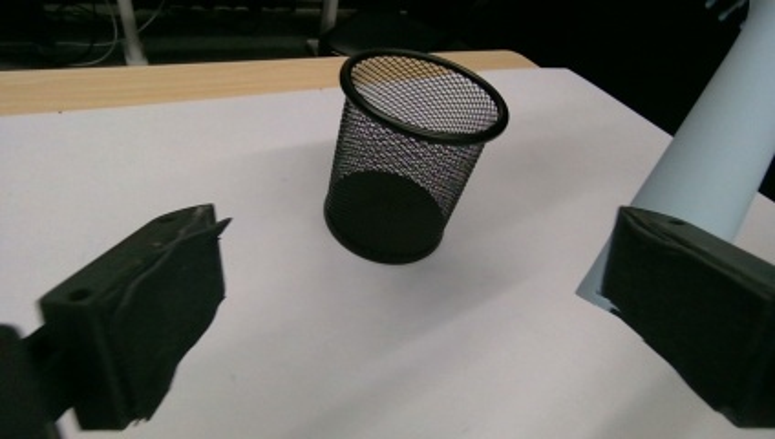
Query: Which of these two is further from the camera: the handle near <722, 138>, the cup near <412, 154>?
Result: The cup, I'd say.
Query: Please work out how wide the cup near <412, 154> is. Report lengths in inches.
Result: I'd say 3.0 inches.
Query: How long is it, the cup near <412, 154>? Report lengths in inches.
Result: 4.9 inches end to end.
